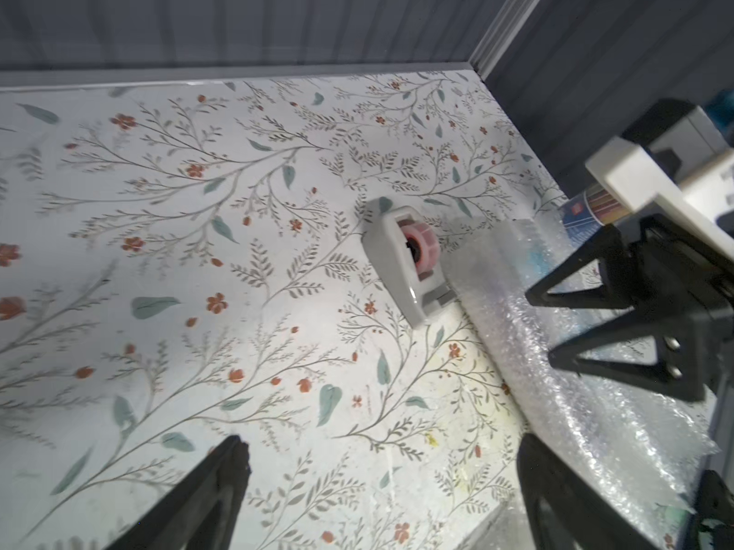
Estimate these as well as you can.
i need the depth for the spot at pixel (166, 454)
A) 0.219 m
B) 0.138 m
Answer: A) 0.219 m
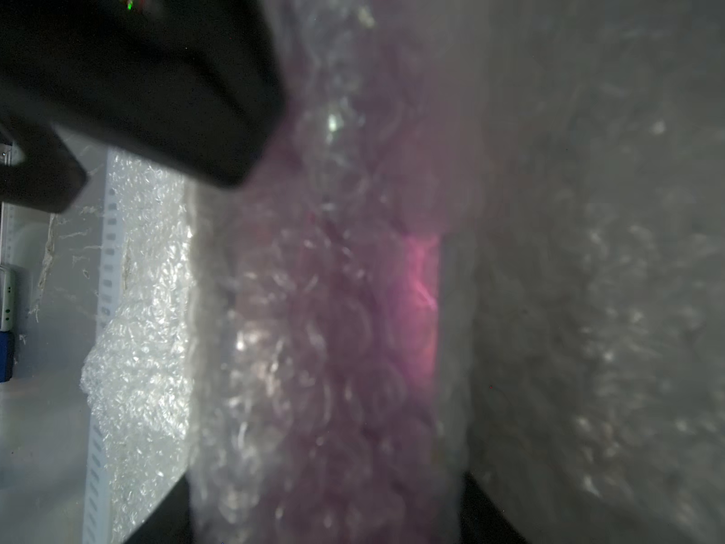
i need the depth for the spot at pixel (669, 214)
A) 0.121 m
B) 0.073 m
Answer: B) 0.073 m
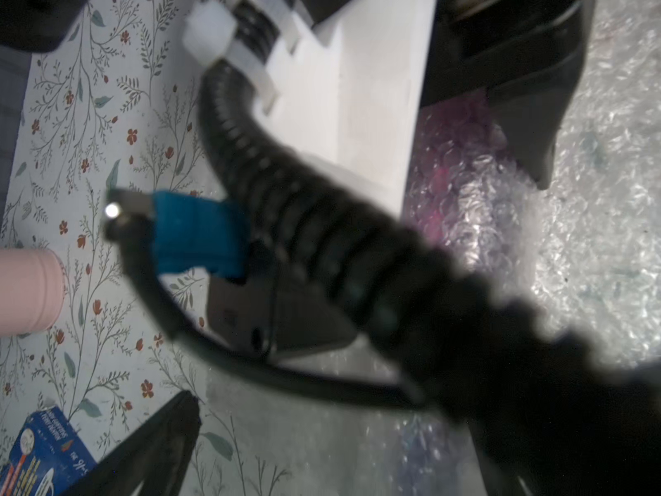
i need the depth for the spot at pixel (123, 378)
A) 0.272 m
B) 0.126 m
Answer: A) 0.272 m
